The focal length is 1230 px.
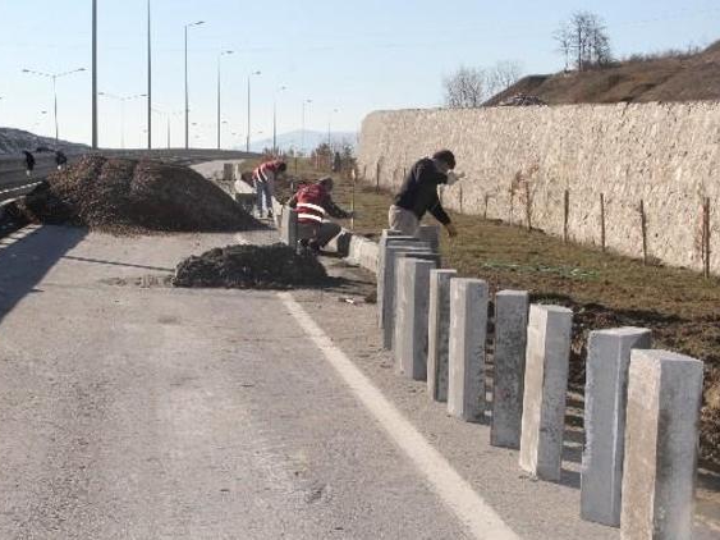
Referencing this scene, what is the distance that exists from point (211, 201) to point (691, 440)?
21842mm

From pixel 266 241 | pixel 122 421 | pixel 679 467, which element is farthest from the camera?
pixel 266 241

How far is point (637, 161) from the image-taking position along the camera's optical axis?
2198 centimetres

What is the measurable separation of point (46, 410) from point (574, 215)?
1898cm

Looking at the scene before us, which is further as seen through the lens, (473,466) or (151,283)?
(151,283)

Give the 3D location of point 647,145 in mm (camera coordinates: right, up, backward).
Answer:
(5028, 2179, -21619)

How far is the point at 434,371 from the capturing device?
7734mm

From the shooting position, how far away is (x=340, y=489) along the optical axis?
562 centimetres

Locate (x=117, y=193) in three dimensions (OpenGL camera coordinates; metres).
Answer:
(-5.02, 1.57, -25.43)

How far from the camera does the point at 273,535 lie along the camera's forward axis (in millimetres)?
4937

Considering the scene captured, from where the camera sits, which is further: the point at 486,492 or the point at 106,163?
the point at 106,163

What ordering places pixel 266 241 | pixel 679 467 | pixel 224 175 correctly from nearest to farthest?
pixel 679 467, pixel 266 241, pixel 224 175

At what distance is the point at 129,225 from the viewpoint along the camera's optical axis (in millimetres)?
24314

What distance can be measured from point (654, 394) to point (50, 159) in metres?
32.1

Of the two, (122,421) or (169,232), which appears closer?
(122,421)

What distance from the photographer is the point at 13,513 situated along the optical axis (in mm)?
5148

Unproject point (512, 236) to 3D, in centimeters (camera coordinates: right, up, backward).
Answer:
(301, 67, -2447)

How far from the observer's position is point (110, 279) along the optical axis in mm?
14842

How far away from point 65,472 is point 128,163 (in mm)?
22614

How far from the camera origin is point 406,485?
5.70 meters

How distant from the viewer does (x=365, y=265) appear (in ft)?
56.0

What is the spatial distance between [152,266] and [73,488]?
1119cm

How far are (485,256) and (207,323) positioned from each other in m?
8.53
